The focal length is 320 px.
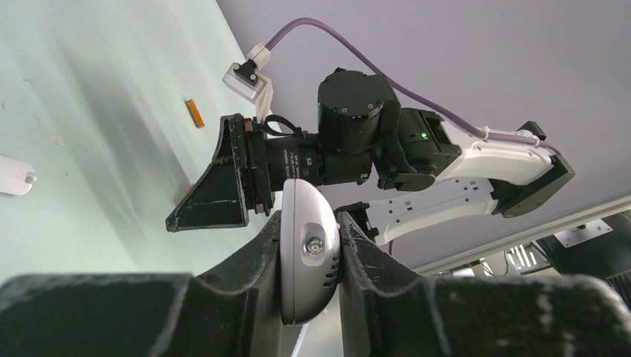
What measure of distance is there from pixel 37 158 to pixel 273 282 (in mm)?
260

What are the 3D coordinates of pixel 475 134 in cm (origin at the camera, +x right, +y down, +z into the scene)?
(18.7, -5.2, 37.9)

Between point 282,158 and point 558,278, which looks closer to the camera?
point 558,278

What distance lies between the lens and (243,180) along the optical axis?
0.963ft

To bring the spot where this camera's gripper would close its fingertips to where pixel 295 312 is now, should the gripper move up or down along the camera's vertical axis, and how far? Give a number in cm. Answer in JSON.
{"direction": "down", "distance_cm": 2.3}

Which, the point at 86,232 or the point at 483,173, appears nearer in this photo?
the point at 86,232

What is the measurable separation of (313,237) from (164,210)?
0.944ft

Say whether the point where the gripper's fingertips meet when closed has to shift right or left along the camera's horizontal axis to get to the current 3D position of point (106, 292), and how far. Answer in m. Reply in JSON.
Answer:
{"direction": "left", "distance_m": 0.020}

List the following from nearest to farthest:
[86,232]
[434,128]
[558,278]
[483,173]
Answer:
[558,278]
[86,232]
[434,128]
[483,173]

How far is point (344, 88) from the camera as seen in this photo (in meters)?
0.270

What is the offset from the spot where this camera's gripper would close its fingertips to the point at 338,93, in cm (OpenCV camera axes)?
(1.9, -9.0, 11.8)

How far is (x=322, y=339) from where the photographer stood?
1.756ft

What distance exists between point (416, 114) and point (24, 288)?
0.356 metres

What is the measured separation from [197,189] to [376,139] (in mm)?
172

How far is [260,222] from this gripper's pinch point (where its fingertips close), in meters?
0.383

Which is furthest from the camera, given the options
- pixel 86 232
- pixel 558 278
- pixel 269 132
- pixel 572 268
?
pixel 572 268

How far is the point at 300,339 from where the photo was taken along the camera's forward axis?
471mm

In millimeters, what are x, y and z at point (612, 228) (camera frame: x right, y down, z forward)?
(762, 129, 819)

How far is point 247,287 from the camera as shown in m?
0.065

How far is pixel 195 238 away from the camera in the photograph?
36.5 cm

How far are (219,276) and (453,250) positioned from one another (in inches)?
35.05

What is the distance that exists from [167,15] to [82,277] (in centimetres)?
60.8

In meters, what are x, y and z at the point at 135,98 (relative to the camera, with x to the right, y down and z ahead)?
(-0.213, -0.094, 0.370)

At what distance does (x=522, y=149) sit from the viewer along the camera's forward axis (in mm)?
400

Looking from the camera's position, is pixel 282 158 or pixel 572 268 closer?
pixel 282 158

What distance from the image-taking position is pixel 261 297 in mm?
69

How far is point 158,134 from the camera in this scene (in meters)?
0.381
